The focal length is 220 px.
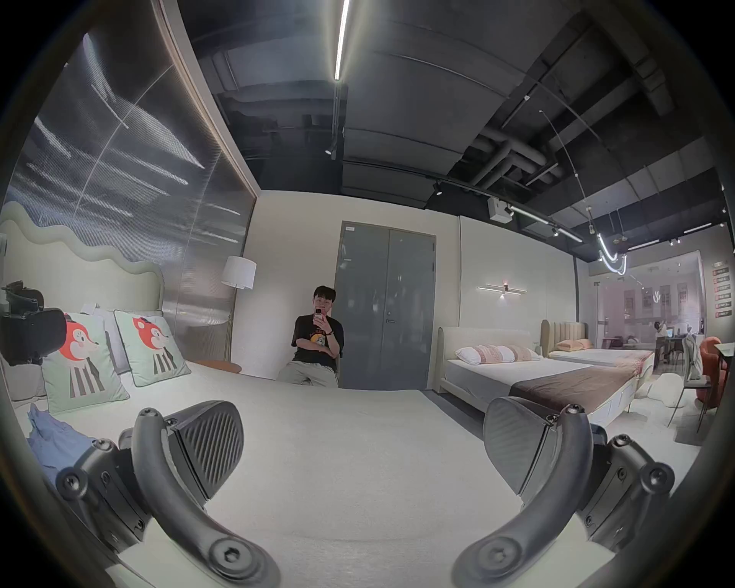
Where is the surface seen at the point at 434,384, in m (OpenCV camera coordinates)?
(0.965, 1.295, 2.885)

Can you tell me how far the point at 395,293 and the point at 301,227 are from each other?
63.91 inches

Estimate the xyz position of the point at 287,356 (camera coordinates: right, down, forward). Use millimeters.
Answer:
(-1058, 809, 2695)

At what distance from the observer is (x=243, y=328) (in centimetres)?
264.2

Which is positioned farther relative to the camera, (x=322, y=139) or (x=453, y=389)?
(x=322, y=139)

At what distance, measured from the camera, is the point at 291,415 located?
2.591ft

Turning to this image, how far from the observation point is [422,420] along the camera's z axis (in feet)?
2.832

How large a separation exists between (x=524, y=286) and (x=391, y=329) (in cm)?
264.3

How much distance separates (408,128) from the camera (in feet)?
5.576

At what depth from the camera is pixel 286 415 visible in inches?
30.71

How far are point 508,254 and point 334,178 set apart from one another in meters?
3.259

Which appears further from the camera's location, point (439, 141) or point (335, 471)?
point (439, 141)

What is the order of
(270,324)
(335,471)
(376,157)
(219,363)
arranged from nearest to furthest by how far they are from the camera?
(335,471) → (219,363) → (376,157) → (270,324)

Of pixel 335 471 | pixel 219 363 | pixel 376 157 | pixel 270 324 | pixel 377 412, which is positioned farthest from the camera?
pixel 270 324

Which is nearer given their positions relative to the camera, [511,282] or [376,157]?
[376,157]

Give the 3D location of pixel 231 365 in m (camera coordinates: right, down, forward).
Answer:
(-1.229, 0.637, 1.656)

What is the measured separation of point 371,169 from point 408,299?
5.968 ft

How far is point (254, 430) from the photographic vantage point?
60.4 centimetres

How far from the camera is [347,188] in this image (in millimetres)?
2937

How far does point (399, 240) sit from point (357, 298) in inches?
41.86

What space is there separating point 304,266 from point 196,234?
1488 millimetres

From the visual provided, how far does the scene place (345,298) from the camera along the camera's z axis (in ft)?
9.543

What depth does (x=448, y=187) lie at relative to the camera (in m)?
3.381
